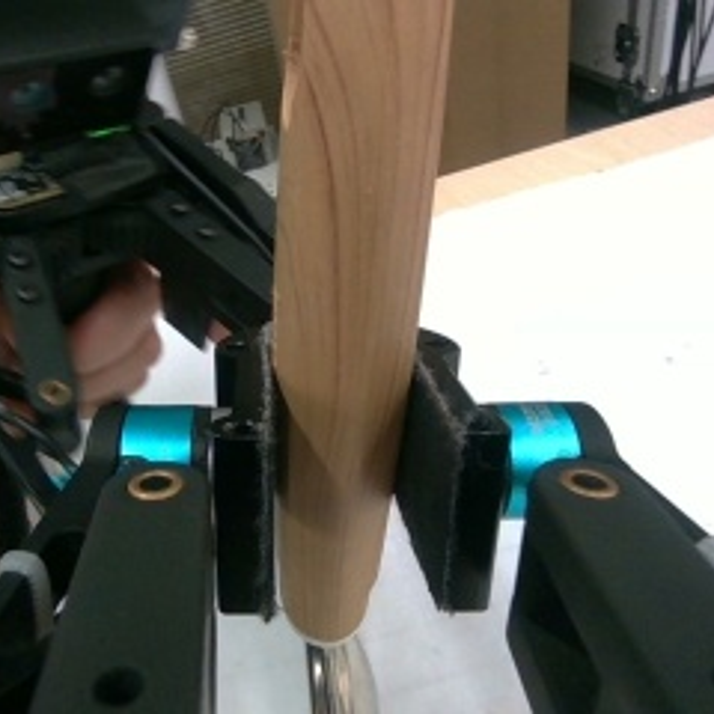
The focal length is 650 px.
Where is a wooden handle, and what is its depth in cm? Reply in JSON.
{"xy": [367, 46], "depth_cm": 6.7}
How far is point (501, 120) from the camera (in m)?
1.76
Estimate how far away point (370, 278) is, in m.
0.08
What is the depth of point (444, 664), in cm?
21.4
